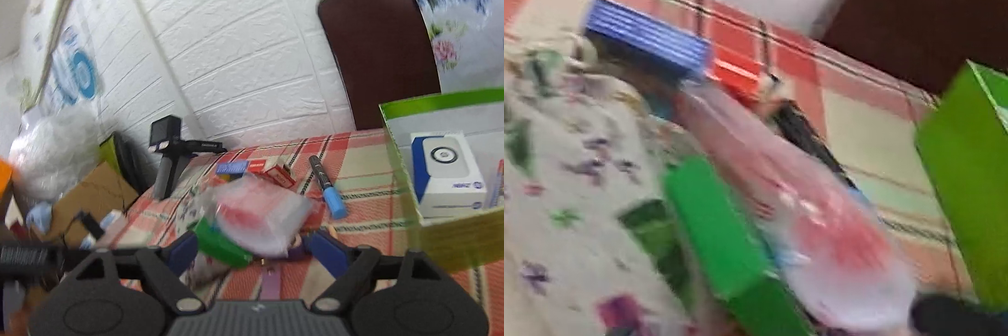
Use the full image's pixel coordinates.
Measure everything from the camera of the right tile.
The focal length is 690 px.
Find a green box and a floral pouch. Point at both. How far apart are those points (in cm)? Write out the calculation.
Green box: at (737, 263), depth ≈ 20.6 cm
Floral pouch: at (580, 190), depth ≈ 21.1 cm
Gap in the image plane ≈ 5.3 cm
Depth gap = 21.1 - 20.6 = 0.5 cm
Straight-line distance = √(gap in the image plane² + depth gap²) = √(5.3² + 0.5²) = 5.3 cm
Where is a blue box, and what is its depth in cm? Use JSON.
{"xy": [649, 38], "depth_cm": 28.2}
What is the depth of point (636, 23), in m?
0.286
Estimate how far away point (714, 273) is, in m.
0.207
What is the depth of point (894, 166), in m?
0.400
